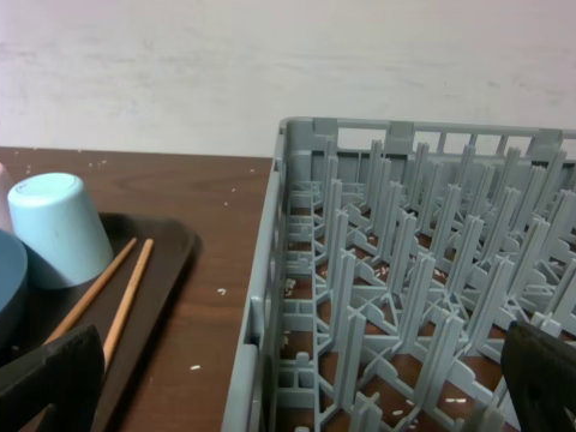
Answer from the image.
How far are the spot at pixel (31, 204) and the spot at pixel (474, 202) from each other (inches)?
18.0 in
How far does the camera sit from the spot at pixel (31, 204) (inches)?
12.5 in
Looking at this photo, what's the depth of the spot at pixel (221, 317) (inches)?
13.0 in
Is the spot at pixel (474, 202) or is the spot at pixel (161, 360) the farther one from the camera?
the spot at pixel (474, 202)
